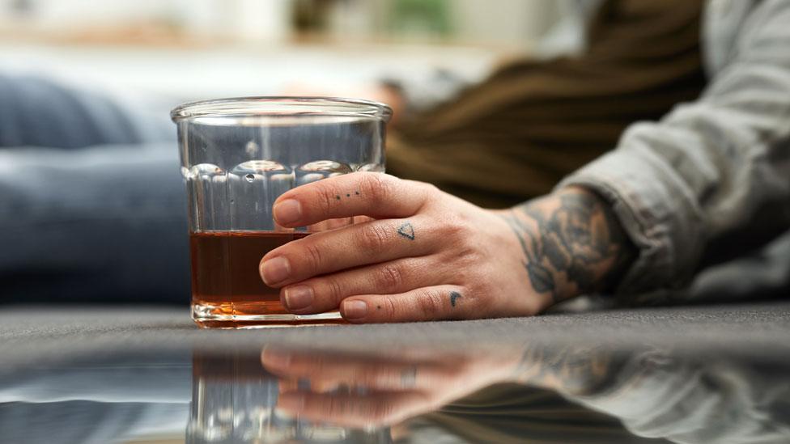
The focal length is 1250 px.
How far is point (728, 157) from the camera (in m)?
0.629
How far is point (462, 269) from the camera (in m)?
0.541
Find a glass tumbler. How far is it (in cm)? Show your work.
Location: (250, 188)
Edges: (197, 322), (312, 97)
Size in the image = √((312 − 197)² + (322 − 97)²) = 253 px
Actual size ≈ 10.1 cm
Depth = focal length × actual size / size in the image = 1250 × 10.1 / 253 = 49.9 cm
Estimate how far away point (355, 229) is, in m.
0.513
